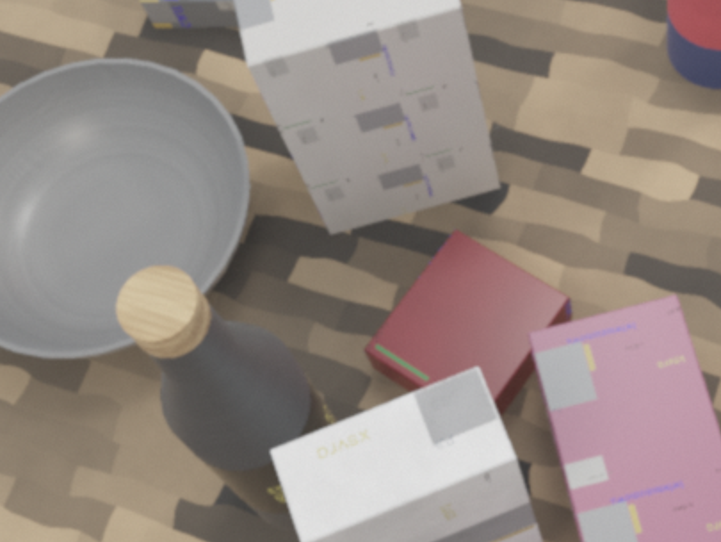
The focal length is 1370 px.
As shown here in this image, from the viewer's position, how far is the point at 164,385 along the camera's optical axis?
0.565 meters

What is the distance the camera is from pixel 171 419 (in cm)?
57.8

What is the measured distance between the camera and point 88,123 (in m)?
0.809

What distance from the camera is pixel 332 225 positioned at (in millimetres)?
759

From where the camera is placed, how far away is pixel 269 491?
0.629 metres

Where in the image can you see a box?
(413, 500)

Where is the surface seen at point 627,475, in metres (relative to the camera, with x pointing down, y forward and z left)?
(0.092, 0.604, -0.120)

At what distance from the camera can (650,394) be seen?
24.32 inches

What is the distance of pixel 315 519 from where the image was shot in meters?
0.514

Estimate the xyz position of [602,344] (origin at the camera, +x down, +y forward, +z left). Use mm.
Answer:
(34, 632, -113)

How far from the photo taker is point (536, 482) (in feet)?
2.254
